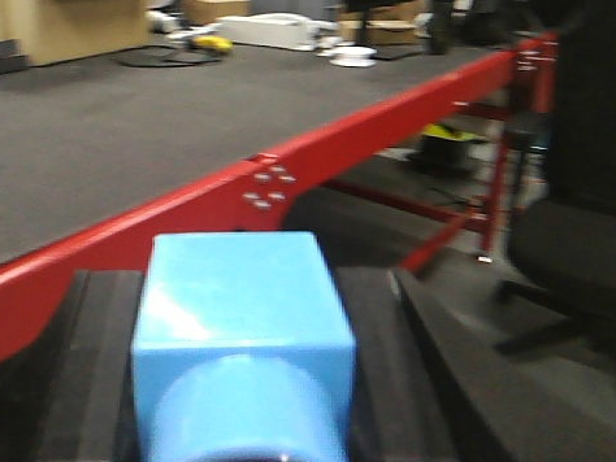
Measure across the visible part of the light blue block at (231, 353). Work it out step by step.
True span: about 3.1 cm
Endpoints: (133, 353), (354, 353)
Span in pixels = 354 - 133 = 221 px
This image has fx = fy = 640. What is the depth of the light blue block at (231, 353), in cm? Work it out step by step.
Distance from the camera = focal length * true span / span in pixels = 640 * 3.1 / 221 = 9.0 cm
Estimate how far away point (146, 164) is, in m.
1.00
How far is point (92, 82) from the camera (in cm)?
148.0
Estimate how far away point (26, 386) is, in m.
0.09
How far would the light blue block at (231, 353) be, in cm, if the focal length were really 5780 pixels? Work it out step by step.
Distance from the camera = focal length * true span / span in pixels = 5780 * 3.1 / 221 = 81.1 cm
